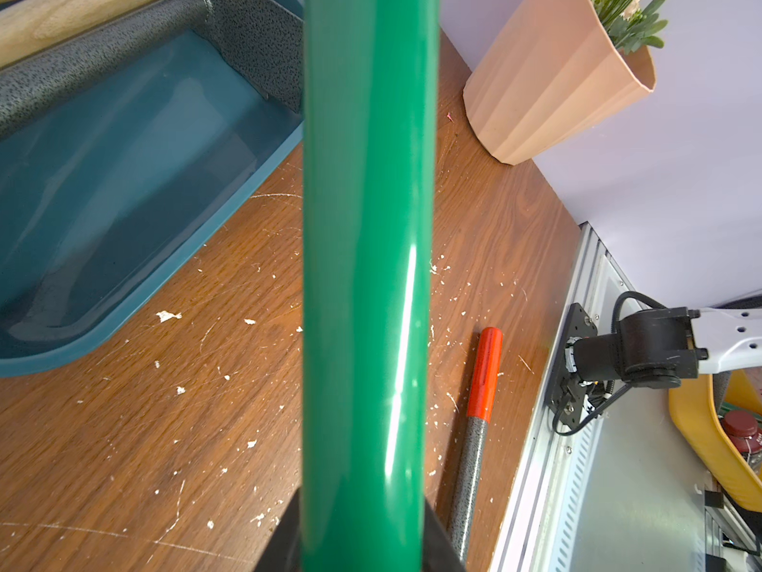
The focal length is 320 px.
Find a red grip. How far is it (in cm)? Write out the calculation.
Pixel: (492, 336)
Endpoints: (478, 417), (493, 327)
Size in the image = sqrt((493 - 478)^2 + (417 - 327)^2) = 91 px
True size ≈ 10.3 cm
Depth = focal length * true size / size in the image = 320 * 10.3 / 91 = 36.2 cm
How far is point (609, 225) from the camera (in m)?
0.638
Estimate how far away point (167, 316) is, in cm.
24.3
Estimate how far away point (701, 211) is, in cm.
54.9
